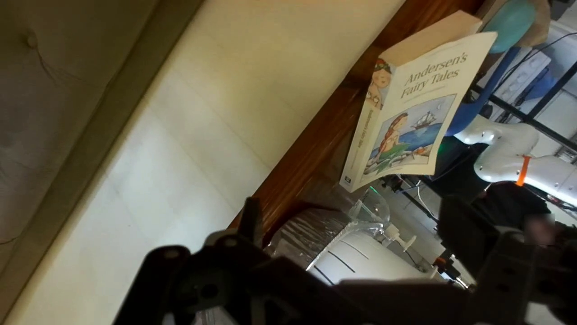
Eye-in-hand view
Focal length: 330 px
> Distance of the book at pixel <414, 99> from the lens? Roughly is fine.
Roughly 35 centimeters from the viewpoint.
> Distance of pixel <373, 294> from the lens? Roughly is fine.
Roughly 9 centimeters from the viewpoint.
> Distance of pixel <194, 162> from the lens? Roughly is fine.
Roughly 53 centimeters from the viewpoint.
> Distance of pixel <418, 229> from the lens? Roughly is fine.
Roughly 242 centimeters from the viewpoint.
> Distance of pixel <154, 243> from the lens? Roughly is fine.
Roughly 56 centimeters from the viewpoint.
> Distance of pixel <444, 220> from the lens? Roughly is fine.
Roughly 16 centimeters from the viewpoint.
